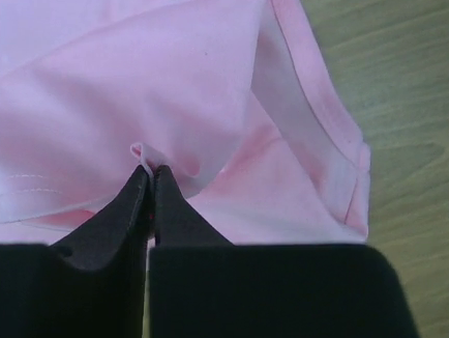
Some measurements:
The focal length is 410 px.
Relative to the gripper, is the pink cloth at pixel column 48, row 31 on the left? -> Yes
In gripper-forward terms, how far away is the pink cloth at pixel column 48, row 31 from the tips? Report lengths in cm. No need to be exact. Use a full sentence. -> The fingertips would draw even with the pink cloth at pixel column 48, row 31 after a forward move of 10 centimeters.
